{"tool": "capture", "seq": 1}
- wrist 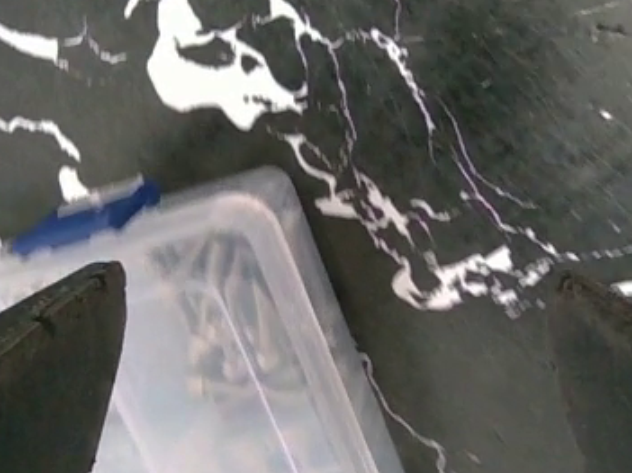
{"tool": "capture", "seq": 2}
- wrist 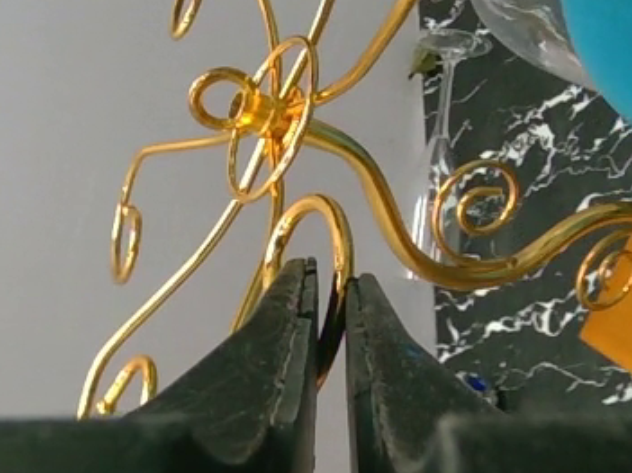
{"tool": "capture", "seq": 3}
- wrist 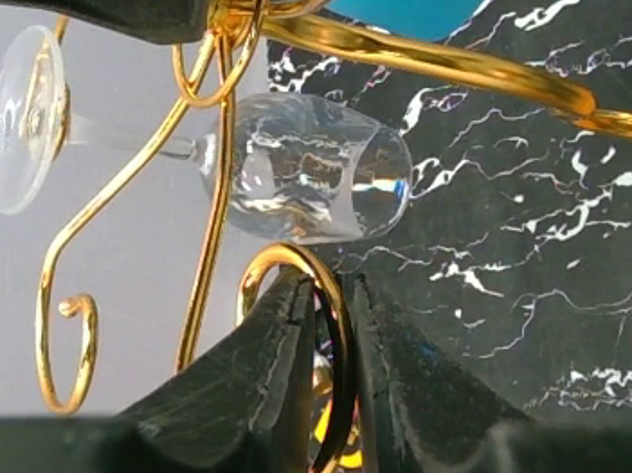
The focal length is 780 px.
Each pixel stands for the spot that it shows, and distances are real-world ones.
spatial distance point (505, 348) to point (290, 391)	43.3 cm.
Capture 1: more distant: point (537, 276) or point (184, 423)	Point (184, 423).
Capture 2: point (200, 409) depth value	8.2 cm.
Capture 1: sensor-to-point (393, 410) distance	22.0 cm.
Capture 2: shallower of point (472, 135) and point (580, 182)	Point (580, 182).
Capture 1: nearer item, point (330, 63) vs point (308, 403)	Point (330, 63).
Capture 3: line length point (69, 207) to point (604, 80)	39.6 cm.
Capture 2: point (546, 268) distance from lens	57.3 cm.
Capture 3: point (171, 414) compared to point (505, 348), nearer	Point (171, 414).
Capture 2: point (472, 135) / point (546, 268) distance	15.8 cm.
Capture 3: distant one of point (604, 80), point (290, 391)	Point (604, 80).
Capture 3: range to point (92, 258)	60.3 cm.
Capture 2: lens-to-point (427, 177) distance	73.1 cm.
